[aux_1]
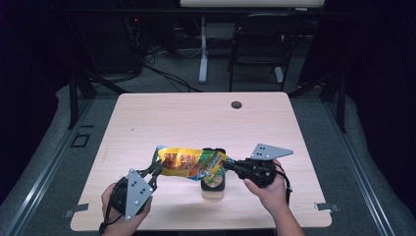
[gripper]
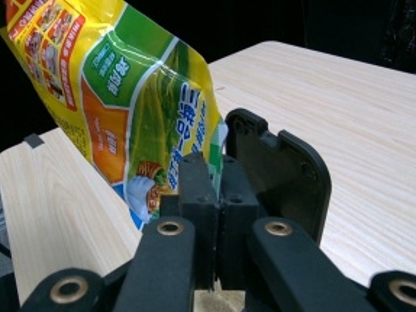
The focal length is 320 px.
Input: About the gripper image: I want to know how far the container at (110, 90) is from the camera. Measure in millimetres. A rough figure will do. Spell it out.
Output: one hundred forty millimetres
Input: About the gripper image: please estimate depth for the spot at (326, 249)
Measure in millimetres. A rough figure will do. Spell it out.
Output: two hundred seventy-five millimetres
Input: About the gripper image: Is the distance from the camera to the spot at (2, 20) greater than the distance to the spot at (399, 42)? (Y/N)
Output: N
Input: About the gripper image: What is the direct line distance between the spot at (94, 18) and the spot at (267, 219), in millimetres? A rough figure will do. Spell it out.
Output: one hundred nineteen millimetres
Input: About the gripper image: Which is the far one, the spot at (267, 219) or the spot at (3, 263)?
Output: the spot at (3, 263)
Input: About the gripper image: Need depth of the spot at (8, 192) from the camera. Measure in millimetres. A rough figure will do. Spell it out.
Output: three hundred ninety millimetres
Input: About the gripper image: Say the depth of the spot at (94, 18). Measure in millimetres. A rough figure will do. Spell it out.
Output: one hundred thirty-nine millimetres
